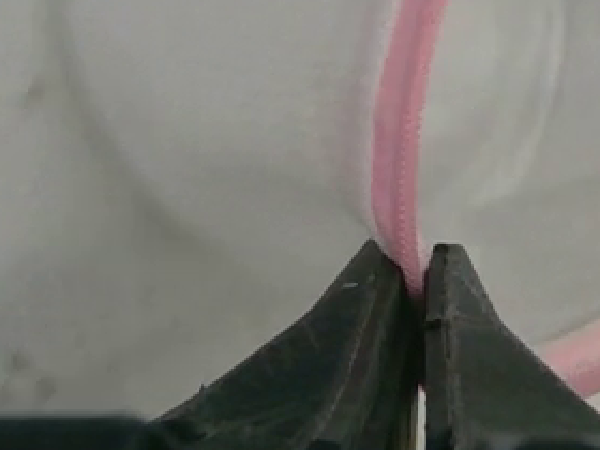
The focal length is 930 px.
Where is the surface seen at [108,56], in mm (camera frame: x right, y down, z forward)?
(-51, -46, 259)

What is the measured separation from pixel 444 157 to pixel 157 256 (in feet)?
0.275

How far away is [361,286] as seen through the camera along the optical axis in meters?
0.120

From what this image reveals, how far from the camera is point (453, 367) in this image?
3.59 inches

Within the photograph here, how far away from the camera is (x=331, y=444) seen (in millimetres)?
73

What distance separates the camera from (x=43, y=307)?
0.825ft

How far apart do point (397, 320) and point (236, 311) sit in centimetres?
16.3

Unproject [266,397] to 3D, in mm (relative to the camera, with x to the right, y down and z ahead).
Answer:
(-3, 15, 87)

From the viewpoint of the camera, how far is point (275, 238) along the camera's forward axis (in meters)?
0.276

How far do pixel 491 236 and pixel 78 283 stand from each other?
0.360 feet

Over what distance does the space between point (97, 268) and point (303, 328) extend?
16.1 centimetres

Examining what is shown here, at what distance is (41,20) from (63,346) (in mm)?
85

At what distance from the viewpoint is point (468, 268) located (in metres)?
0.126

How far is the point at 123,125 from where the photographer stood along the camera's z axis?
0.262m

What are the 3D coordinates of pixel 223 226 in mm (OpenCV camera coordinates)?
(-21, 0, 272)

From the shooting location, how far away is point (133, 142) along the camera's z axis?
263 millimetres

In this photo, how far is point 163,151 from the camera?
0.865 ft
